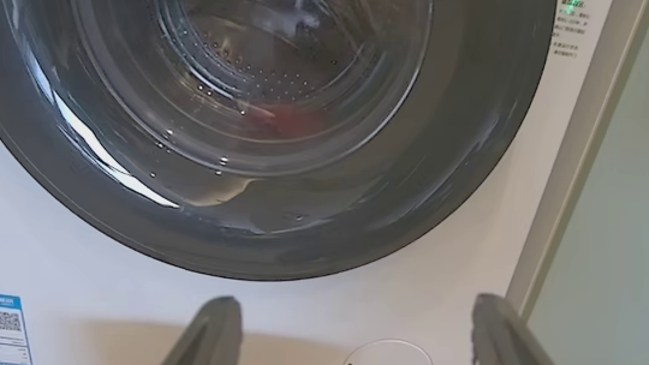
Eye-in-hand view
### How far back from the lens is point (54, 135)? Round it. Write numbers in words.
twenty-two inches

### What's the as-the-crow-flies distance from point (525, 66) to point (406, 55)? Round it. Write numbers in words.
four inches

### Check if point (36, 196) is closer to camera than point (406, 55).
no

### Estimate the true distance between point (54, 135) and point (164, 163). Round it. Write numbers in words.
four inches

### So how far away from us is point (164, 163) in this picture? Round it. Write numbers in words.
twenty-three inches

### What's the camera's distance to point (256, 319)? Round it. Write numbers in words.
twenty-seven inches

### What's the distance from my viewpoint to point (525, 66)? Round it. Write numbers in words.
nineteen inches

